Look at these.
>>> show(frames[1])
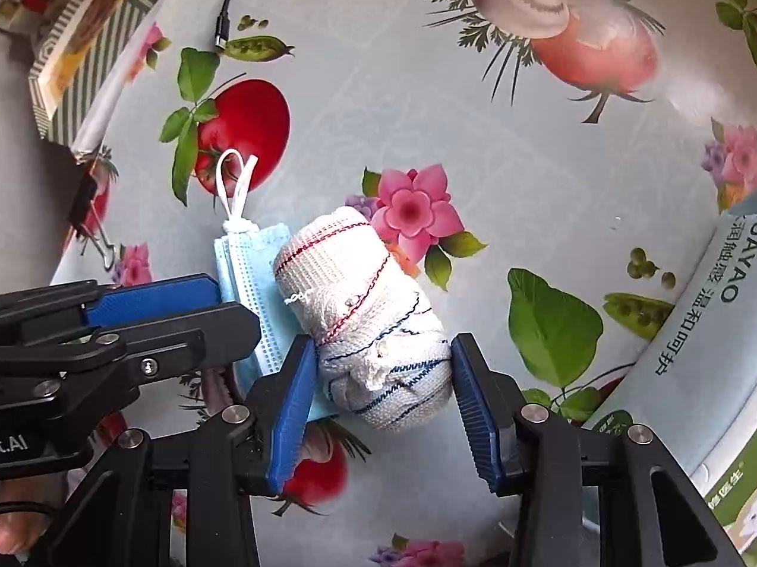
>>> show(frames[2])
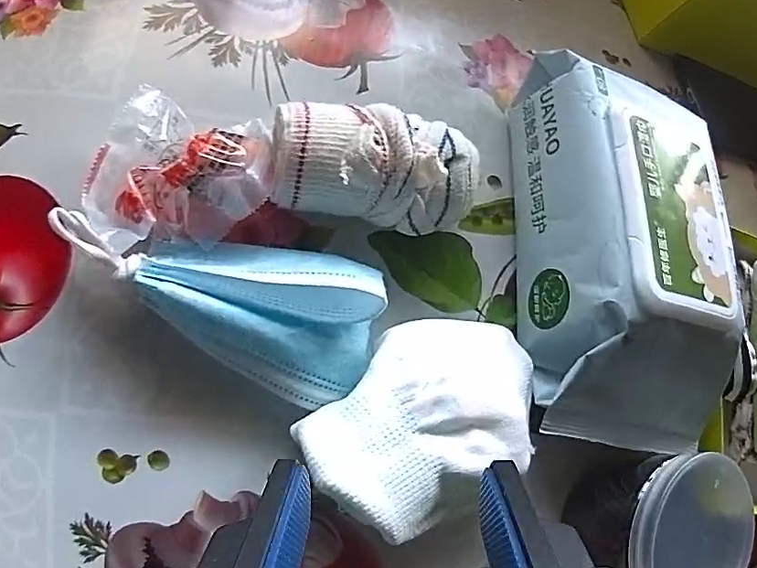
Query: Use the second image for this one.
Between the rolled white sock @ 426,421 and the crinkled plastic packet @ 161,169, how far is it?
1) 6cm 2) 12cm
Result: 2
